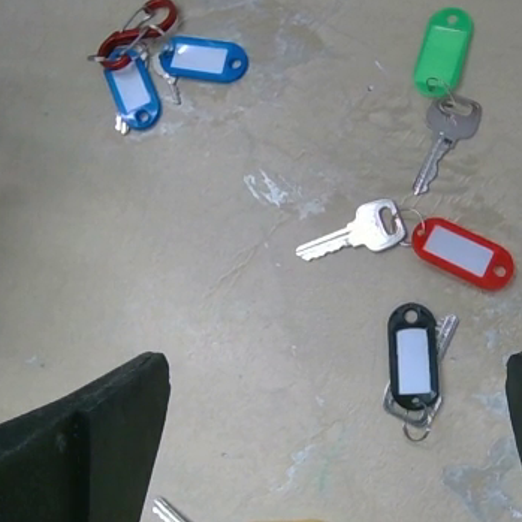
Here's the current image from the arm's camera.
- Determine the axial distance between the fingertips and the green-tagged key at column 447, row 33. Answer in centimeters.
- I'd say 20.3 centimeters.
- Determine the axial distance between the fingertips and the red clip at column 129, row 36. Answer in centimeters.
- I'd say 22.9 centimeters.
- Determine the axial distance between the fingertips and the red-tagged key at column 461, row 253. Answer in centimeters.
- I'd say 10.4 centimeters.
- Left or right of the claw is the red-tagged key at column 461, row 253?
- It's right for the red-tagged key at column 461, row 253.
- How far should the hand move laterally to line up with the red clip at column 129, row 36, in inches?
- 4.5 inches to the left, roughly.
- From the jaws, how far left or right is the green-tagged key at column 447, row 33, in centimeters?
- Probably 5.4 centimeters to the right.
